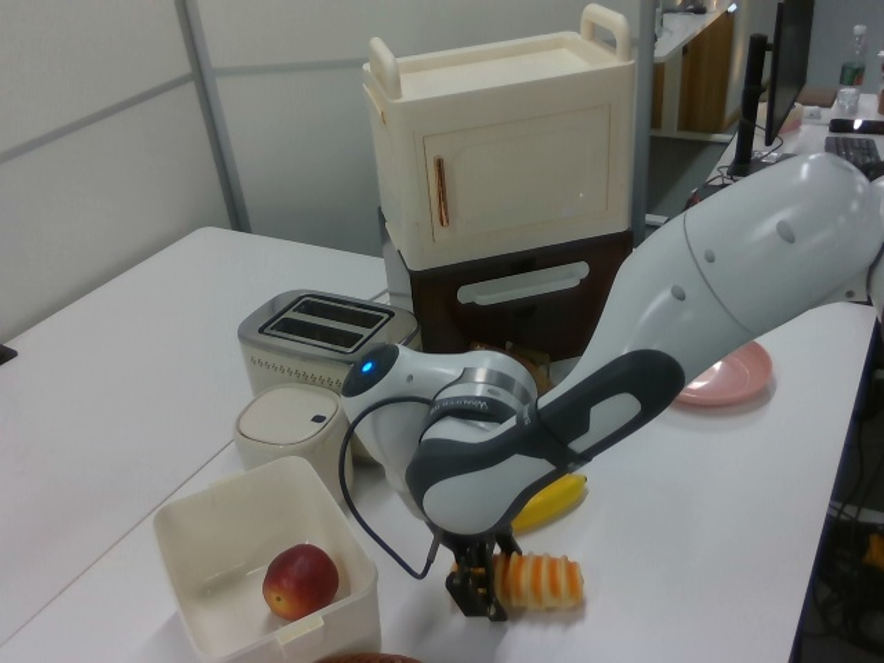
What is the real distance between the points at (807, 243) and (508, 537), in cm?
53.8
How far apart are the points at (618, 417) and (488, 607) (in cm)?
35.9
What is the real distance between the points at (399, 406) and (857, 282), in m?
0.39
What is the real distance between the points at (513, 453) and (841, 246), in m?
0.28
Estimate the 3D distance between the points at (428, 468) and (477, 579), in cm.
27.1
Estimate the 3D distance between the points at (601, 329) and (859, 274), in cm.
18.2
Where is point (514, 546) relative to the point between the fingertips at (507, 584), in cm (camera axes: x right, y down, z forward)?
0.9, -4.0, 1.6
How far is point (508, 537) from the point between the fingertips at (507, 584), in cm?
5.3
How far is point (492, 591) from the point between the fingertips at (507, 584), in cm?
6.5
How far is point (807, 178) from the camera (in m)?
0.56
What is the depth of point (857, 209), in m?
0.55
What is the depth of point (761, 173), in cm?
59.6
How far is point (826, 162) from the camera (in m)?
0.57
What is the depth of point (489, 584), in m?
0.90
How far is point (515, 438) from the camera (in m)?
0.65
